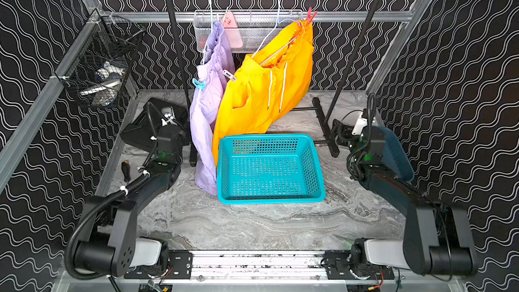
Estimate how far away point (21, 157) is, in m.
0.58
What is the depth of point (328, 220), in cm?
85.3
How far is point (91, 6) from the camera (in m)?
0.90
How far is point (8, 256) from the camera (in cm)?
58.6
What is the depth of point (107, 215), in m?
0.48
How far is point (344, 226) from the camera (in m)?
0.84
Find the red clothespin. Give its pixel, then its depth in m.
(310, 17), 0.793 m
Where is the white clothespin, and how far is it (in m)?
(226, 73), 0.634 m
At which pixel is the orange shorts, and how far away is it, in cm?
(267, 86), 80.6 cm
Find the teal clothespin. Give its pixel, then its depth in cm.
(199, 84), 57.6 cm
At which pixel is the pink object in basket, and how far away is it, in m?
(232, 33), 0.879 m
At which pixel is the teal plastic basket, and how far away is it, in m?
(253, 168), 0.972 m
